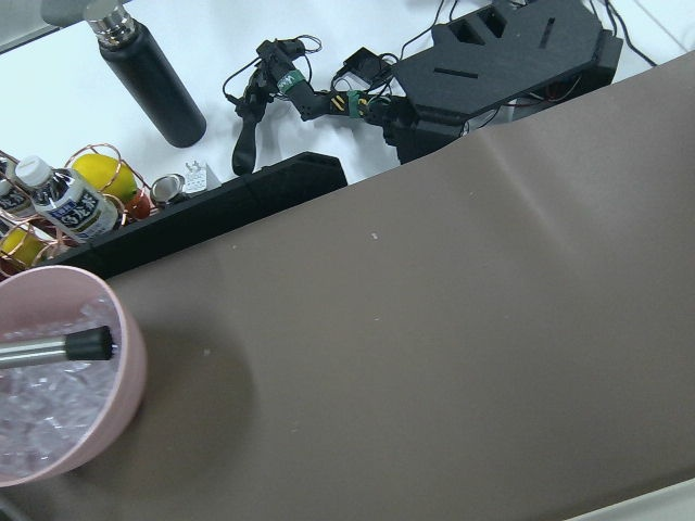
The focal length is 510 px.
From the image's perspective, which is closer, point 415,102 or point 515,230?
point 515,230

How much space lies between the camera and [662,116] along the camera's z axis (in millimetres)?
545

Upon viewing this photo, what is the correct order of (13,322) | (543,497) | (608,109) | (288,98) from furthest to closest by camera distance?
(288,98) > (608,109) > (13,322) > (543,497)

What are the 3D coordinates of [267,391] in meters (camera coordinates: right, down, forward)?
(-0.078, 0.125, 0.492)

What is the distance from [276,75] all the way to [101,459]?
1.703ft

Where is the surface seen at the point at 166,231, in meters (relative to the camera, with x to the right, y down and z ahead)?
(-0.205, -0.036, 0.572)

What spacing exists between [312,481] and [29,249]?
50.3 cm

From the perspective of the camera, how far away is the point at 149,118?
76.5cm

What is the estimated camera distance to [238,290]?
0.548 m

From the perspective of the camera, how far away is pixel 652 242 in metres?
0.486

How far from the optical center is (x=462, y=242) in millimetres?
523

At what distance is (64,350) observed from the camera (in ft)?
1.472

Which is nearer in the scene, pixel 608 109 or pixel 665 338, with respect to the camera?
pixel 665 338

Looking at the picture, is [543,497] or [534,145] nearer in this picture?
[543,497]

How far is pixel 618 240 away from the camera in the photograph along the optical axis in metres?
0.493

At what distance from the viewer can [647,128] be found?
21.33 inches

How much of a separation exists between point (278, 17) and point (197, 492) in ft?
2.547

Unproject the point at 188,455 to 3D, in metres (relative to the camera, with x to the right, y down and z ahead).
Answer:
(-0.151, 0.182, 0.479)

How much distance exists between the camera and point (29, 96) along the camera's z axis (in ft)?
2.982

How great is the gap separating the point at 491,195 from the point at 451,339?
16.6 cm

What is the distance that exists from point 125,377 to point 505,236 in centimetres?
38.2

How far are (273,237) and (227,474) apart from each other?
0.819 ft

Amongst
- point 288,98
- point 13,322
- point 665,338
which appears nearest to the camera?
point 665,338
